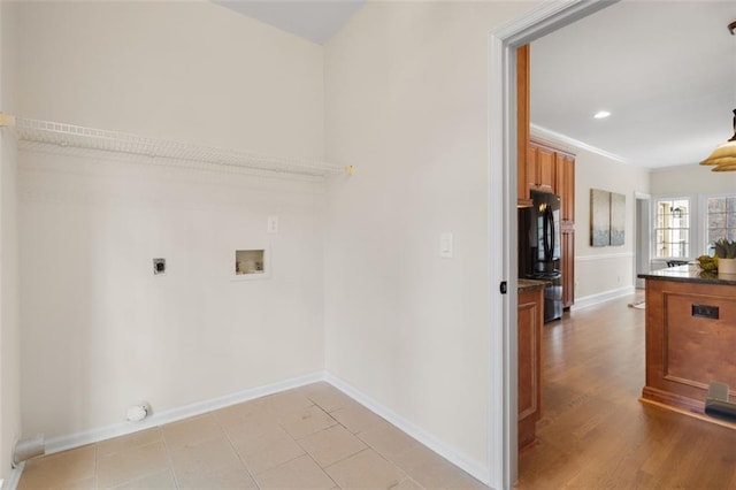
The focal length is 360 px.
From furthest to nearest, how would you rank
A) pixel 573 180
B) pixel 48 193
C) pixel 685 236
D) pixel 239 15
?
1. pixel 685 236
2. pixel 573 180
3. pixel 239 15
4. pixel 48 193

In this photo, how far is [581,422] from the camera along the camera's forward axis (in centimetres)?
233

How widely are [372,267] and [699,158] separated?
8.01m

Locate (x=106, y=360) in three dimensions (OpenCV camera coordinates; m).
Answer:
(-1.54, 0.68, 2.14)

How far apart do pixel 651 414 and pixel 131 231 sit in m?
3.58

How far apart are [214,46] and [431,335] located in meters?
2.39

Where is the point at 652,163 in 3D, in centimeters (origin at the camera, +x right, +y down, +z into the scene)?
(592, -169, 756)

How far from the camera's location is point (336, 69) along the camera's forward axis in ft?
9.37

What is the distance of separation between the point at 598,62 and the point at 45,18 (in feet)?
13.1

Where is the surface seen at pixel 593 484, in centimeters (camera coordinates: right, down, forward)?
(108, 115, 173)

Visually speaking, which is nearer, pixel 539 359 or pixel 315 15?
pixel 539 359

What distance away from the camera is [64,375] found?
6.68 ft

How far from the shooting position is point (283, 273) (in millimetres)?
2822

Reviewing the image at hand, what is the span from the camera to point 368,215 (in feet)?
8.31

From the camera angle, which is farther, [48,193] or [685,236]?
[685,236]

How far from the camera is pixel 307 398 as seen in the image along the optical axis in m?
2.67

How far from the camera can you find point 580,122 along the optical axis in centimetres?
481

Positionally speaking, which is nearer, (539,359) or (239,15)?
(539,359)

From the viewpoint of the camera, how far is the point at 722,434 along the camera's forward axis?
221 cm

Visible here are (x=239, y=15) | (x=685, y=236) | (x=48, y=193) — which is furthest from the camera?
(x=685, y=236)

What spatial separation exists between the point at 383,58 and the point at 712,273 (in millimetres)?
2930

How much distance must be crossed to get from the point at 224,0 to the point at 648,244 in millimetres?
9434

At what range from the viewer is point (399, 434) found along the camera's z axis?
218 centimetres
